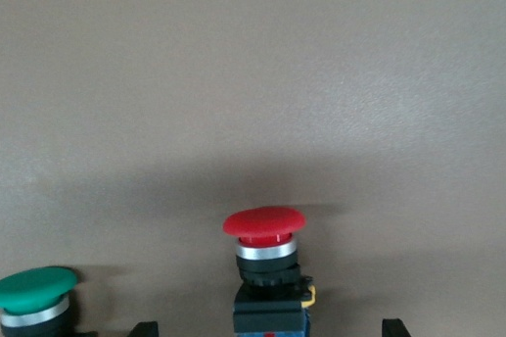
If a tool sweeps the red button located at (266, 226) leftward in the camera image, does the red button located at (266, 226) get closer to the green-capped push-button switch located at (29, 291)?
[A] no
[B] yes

B

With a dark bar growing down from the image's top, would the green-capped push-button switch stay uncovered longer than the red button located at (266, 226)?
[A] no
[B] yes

B

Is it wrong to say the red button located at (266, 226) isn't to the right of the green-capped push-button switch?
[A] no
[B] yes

B

